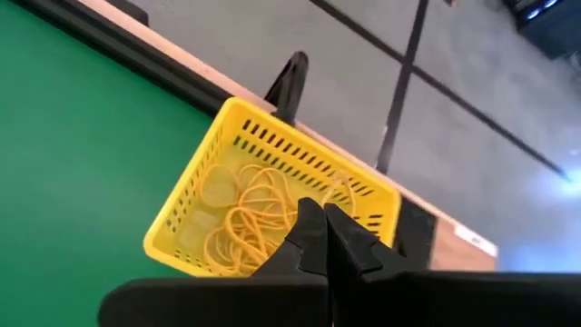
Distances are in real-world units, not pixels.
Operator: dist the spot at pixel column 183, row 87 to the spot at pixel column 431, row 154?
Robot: Looks like 1.547 meters.
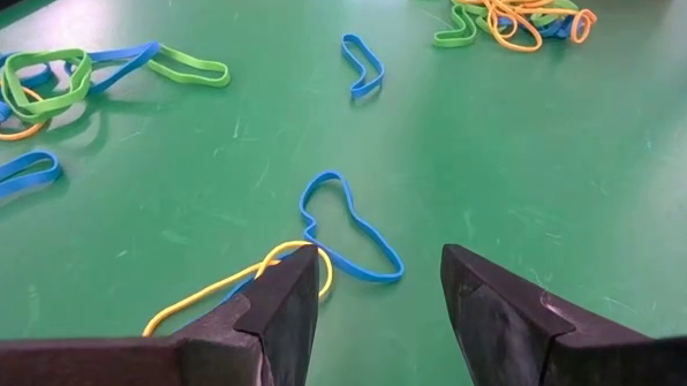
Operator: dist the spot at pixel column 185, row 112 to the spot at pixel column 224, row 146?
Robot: Looks like 0.044 meters.
